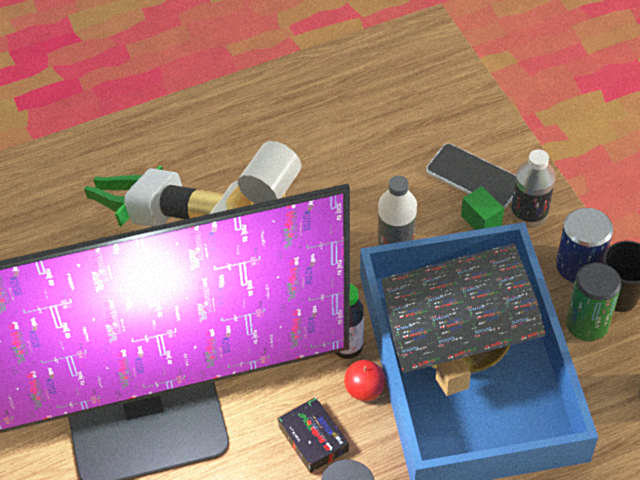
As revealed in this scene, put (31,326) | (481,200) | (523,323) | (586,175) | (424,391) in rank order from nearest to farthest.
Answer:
(31,326) → (523,323) → (424,391) → (481,200) → (586,175)

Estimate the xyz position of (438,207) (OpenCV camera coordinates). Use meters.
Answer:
(0.193, -0.053, 2.234)

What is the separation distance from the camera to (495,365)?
2.053 m

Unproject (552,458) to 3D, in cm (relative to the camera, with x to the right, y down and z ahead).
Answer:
(32.8, 30.8, 192.7)

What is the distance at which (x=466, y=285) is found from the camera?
1.964 metres

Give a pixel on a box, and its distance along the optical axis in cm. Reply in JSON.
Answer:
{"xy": [313, 434], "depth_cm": 196.4}

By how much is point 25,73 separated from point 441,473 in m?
1.867

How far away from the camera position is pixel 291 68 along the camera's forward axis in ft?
7.940

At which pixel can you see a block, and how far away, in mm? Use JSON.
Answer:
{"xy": [453, 376], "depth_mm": 1942}

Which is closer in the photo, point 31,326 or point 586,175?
point 31,326

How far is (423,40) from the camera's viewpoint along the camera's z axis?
2.455m

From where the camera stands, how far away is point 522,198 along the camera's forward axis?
2156mm

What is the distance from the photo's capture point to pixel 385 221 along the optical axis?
82.25 inches

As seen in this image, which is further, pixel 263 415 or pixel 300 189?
pixel 300 189

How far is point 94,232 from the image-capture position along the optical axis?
2.215 metres

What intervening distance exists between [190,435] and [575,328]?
0.598 m

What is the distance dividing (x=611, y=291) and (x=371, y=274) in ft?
1.166

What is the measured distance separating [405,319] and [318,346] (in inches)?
5.20

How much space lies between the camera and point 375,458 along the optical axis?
1969mm
